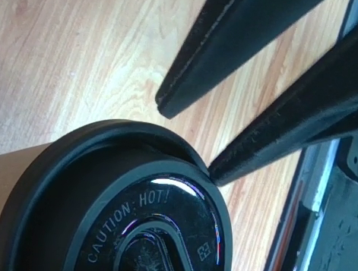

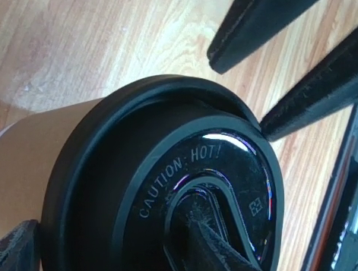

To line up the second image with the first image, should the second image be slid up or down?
Down
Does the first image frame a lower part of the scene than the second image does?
No
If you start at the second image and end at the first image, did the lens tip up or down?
Up
